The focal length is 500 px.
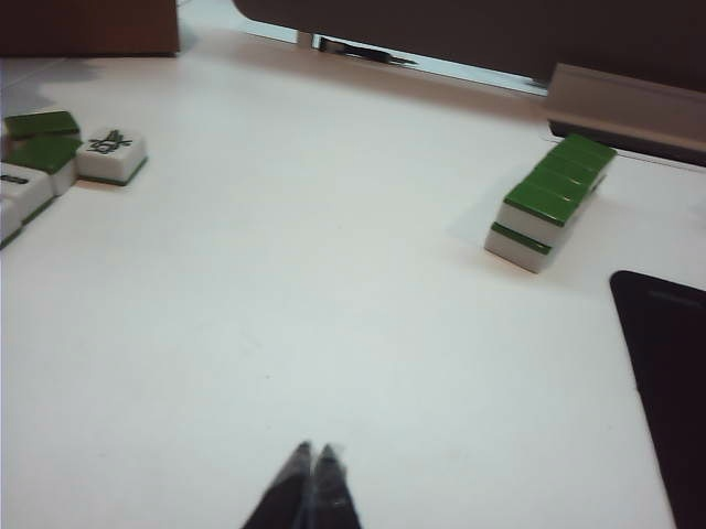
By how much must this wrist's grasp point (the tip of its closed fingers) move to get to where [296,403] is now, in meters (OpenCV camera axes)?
(-0.022, 0.028, 0.145)

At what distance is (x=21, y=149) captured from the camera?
1.095 feet

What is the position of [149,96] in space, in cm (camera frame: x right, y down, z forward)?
(-20.3, -16.1, 47.9)

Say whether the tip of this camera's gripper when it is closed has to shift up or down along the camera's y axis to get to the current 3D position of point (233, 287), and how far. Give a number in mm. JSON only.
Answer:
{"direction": "up", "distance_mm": 25}

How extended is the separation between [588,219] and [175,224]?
1.084 ft

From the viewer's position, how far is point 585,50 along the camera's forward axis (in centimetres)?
61.4

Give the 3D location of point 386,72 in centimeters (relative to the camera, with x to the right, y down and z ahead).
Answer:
(3.1, -25.1, 65.0)

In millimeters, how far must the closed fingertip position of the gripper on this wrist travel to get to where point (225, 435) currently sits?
142

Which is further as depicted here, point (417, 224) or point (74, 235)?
point (417, 224)

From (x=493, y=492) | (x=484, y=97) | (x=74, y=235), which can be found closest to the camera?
(x=493, y=492)

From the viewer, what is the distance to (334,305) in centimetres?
29.6

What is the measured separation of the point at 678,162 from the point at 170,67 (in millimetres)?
570

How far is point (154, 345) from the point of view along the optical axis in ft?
0.83

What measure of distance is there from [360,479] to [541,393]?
112 millimetres

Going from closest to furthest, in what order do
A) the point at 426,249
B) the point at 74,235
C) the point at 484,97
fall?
1. the point at 74,235
2. the point at 426,249
3. the point at 484,97

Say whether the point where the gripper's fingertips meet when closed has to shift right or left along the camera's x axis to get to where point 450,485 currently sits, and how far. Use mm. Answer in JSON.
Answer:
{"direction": "right", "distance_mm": 48}

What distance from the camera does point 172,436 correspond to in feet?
0.71

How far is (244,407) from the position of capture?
234mm

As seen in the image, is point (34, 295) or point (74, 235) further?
point (74, 235)

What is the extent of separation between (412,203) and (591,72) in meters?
0.36

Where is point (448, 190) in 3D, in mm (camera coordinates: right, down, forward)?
(74, -65, 429)

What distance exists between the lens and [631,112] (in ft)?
2.05

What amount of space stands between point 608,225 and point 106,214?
0.39m

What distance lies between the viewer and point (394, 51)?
658 millimetres

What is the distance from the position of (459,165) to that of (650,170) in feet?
0.73

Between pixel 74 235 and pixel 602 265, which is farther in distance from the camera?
pixel 602 265

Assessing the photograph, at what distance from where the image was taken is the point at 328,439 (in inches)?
8.98
